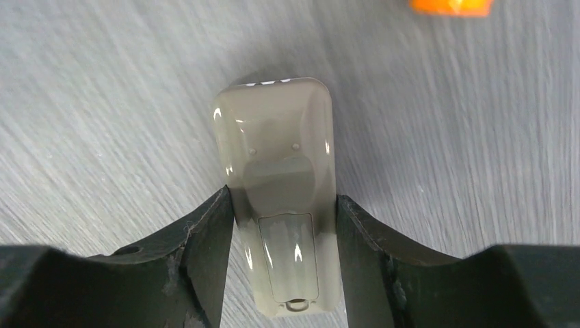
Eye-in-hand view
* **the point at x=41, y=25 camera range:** 120 millimetres
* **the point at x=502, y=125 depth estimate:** 137 millimetres
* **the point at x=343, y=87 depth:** 130 millimetres
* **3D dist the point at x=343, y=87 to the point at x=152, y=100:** 86 millimetres
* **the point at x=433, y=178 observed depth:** 150 millimetres
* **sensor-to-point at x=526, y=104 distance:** 133 millimetres
